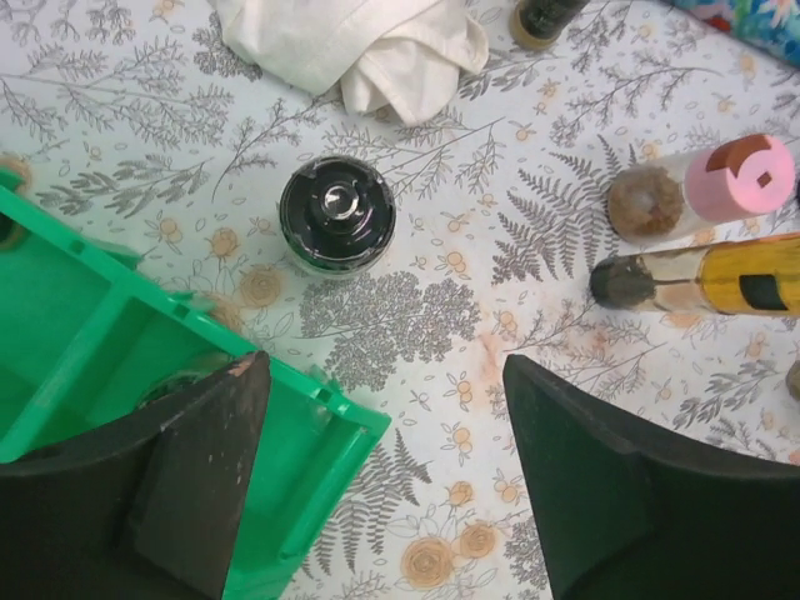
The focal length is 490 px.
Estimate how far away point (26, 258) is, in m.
0.317
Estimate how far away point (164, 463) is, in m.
0.083
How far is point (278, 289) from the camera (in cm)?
34.4
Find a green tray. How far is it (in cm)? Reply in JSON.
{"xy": [63, 269], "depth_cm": 32.1}
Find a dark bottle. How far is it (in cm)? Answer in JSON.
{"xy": [338, 200], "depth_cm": 22.9}
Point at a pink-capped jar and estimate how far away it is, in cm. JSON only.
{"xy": [673, 196], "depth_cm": 31.9}
